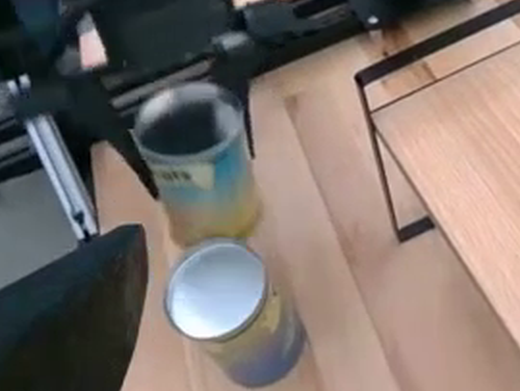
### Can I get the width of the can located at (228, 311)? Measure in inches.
2.2 inches or so.

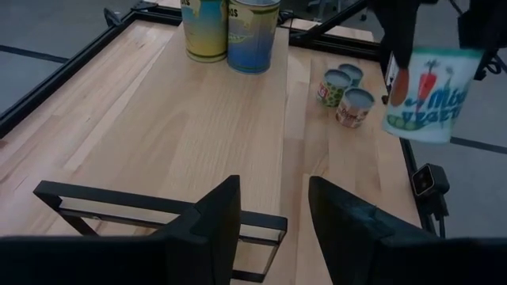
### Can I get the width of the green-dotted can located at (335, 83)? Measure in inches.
2.0 inches or so.

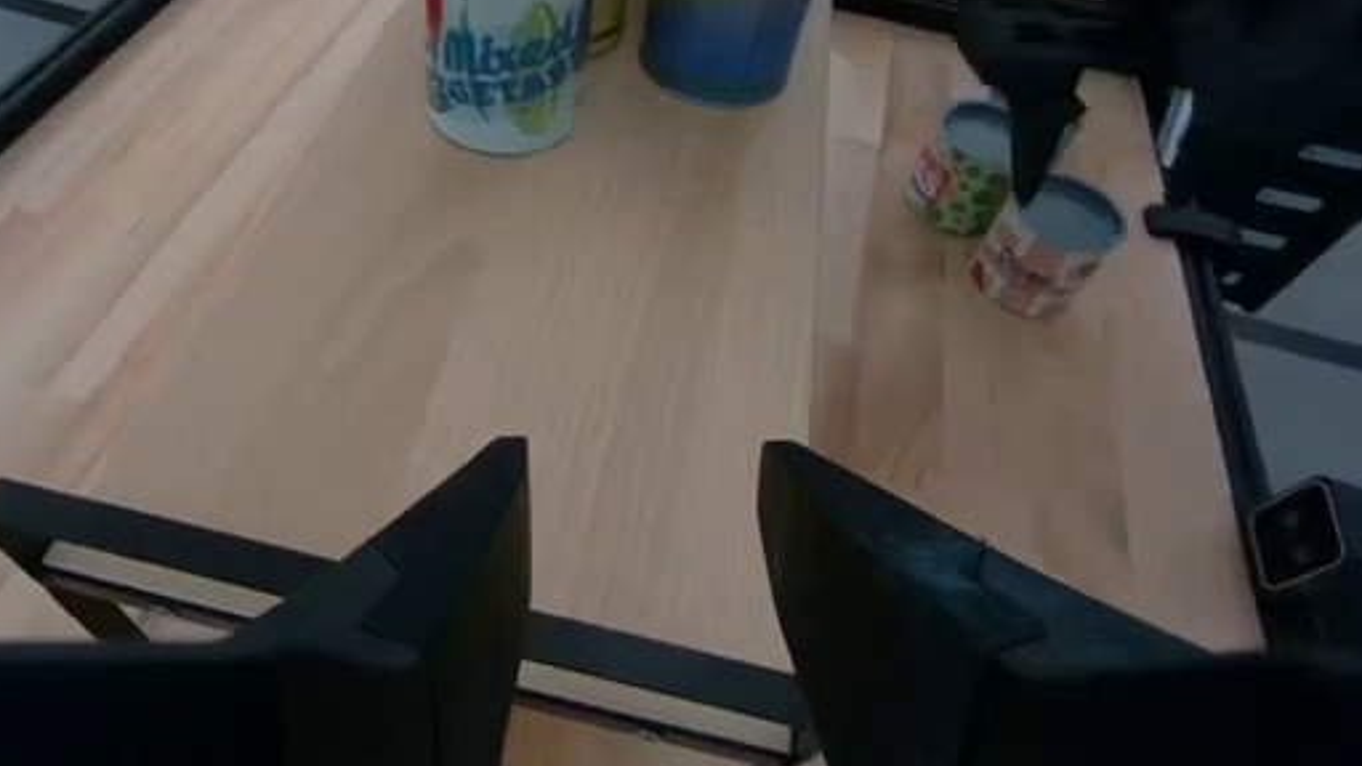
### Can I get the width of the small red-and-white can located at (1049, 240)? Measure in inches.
2.3 inches or so.

